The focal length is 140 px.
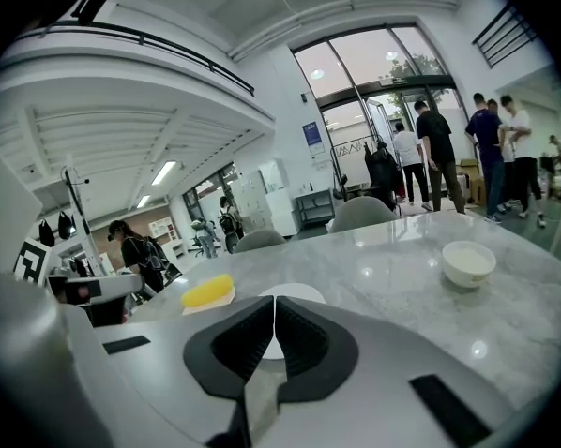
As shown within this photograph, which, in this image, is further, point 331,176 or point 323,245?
point 331,176

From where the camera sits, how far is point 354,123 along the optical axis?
247.1 cm

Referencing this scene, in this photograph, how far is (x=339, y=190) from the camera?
2731mm

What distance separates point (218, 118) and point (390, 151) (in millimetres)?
3331

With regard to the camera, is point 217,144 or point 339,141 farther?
point 217,144

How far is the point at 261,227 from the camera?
10.842ft

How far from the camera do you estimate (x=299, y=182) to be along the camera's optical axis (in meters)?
3.03

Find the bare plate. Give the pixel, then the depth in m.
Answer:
[297,291], 0.275 m

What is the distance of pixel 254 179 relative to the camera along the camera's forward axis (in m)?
3.02

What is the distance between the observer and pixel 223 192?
4.18 metres

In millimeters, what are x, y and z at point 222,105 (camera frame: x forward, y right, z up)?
(1514, -775, 1625)

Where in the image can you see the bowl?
[467, 261]

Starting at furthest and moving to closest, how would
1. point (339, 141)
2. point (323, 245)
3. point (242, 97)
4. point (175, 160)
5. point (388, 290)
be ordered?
point (339, 141) → point (175, 160) → point (242, 97) → point (323, 245) → point (388, 290)

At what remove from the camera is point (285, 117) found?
2715 millimetres

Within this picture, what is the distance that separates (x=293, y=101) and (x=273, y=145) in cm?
109.7

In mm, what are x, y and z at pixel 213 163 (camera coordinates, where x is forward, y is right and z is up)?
(3743, -1966, 1791)

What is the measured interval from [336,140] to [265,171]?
5.628 feet

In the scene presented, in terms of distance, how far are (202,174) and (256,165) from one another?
6.739 feet

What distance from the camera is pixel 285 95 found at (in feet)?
8.31
